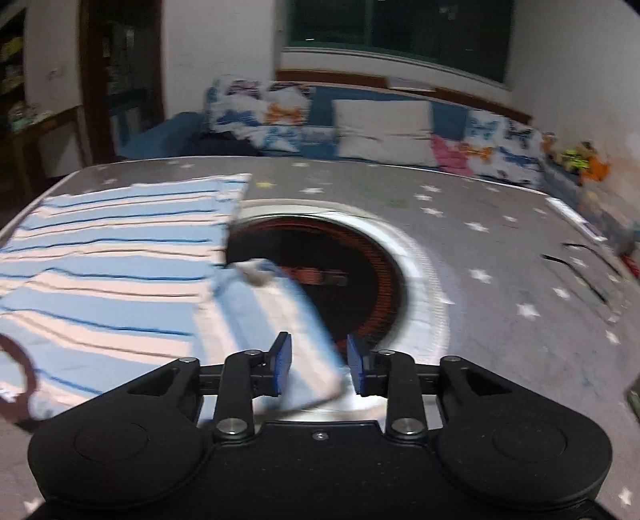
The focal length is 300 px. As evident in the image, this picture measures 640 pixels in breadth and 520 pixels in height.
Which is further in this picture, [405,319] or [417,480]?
[405,319]

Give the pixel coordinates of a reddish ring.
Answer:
(320, 271)

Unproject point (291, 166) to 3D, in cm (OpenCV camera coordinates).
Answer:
(-5.3, -17.9, 51.0)

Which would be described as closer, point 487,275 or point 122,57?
point 487,275

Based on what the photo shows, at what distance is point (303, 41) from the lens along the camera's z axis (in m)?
1.967

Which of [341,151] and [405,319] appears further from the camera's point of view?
[341,151]

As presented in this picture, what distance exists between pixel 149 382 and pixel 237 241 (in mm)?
262

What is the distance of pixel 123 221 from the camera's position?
335mm

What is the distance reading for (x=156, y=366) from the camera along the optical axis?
7.36 inches

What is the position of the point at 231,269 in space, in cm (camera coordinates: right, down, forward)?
(-8.4, 0.2, 27.0)

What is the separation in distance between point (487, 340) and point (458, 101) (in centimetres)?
215.7

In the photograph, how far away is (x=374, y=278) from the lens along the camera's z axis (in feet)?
0.981

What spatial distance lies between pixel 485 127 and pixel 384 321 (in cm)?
187.2

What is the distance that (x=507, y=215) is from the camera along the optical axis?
43.4 centimetres

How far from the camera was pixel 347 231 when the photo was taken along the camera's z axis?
14.24 inches

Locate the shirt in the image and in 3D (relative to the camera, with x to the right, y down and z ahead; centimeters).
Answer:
[112, 256], at (-23.8, -1.3, 27.9)

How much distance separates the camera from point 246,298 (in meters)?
0.238

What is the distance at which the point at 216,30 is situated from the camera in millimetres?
1399

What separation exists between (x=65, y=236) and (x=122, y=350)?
0.258m
